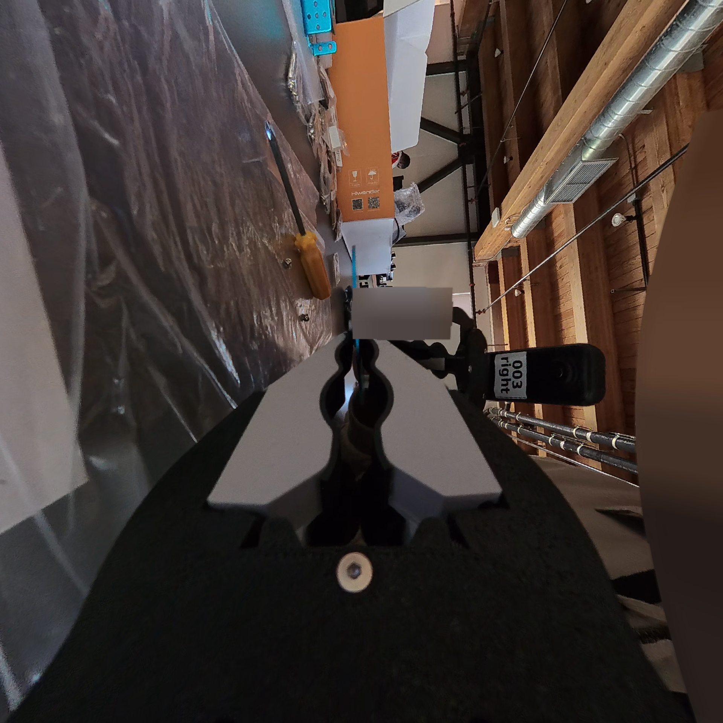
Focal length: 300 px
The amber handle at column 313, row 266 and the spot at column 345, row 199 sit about 26.5 centimetres from each other.
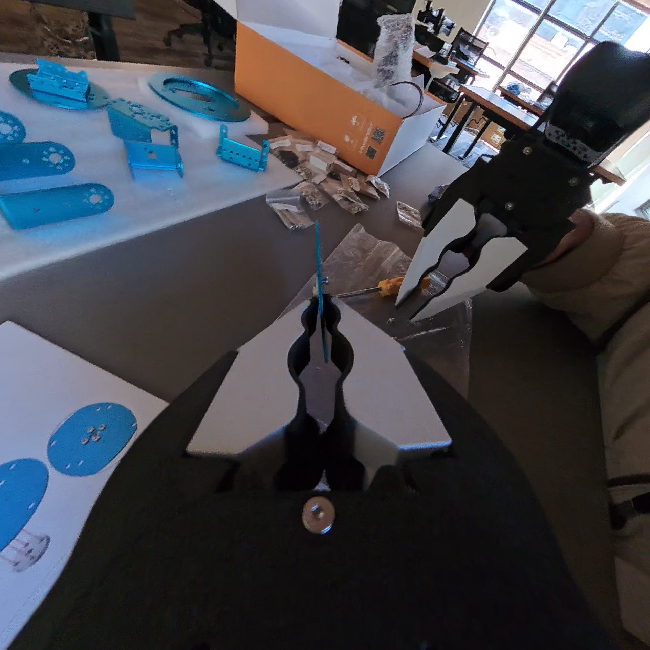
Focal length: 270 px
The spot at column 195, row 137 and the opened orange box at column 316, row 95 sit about 19.7 centimetres from each other.
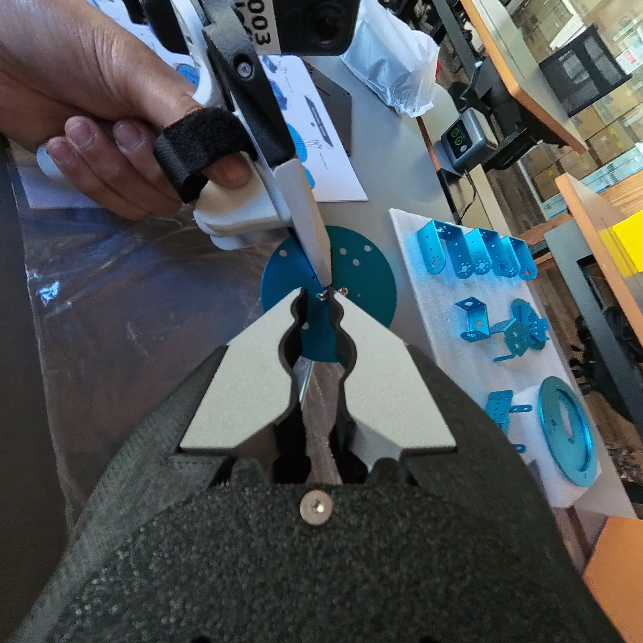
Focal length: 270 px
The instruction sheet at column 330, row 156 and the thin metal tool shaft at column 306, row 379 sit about 25.7 centimetres from each other.
